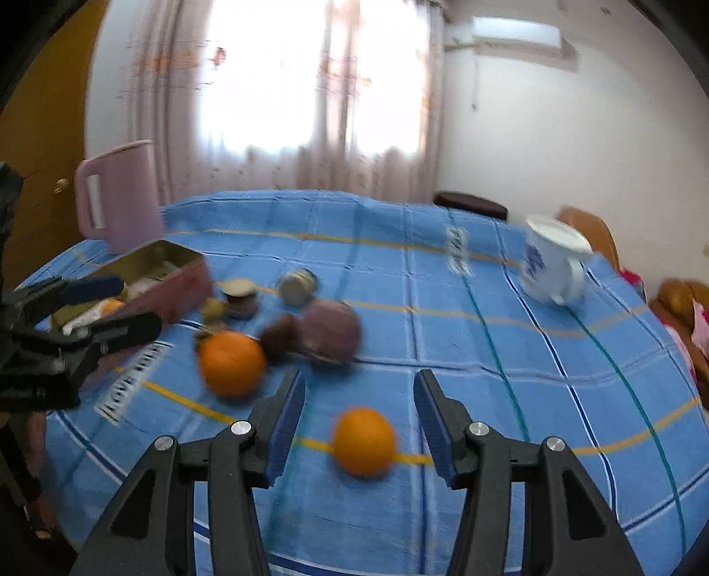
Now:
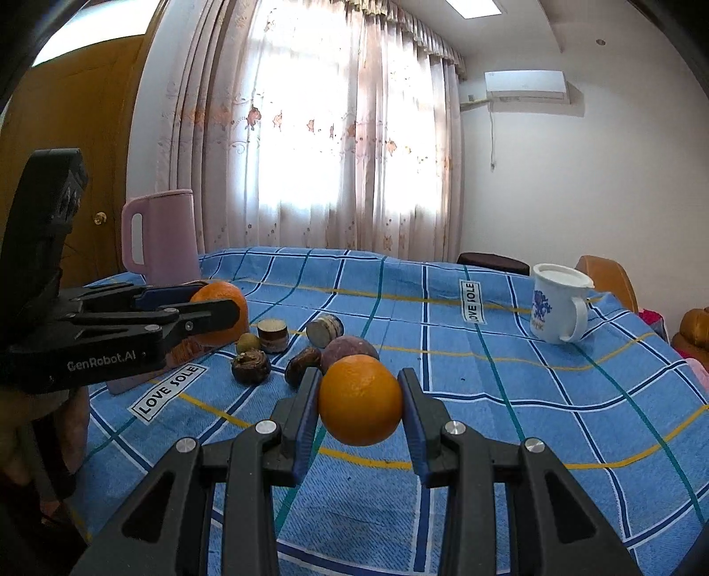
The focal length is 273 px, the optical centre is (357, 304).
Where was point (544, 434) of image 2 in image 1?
[542, 414]
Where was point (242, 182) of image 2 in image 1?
[207, 125]
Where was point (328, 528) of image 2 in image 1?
[322, 536]
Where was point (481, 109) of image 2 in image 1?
[466, 52]
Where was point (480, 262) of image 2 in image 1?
[457, 202]
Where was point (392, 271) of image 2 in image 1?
[371, 214]
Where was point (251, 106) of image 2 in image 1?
[217, 47]
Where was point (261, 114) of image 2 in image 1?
[227, 54]
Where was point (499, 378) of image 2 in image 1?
[493, 344]
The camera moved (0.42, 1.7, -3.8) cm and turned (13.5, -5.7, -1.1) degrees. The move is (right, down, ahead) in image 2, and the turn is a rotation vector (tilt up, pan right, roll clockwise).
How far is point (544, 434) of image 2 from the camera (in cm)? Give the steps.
In image 1: (542, 414)
Lens distortion: too large to triangulate
Depth by eye ≈ 16.0 cm
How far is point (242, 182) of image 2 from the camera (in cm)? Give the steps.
In image 1: (207, 125)
Lens distortion: too large to triangulate
Depth by eye ≈ 109.0 cm
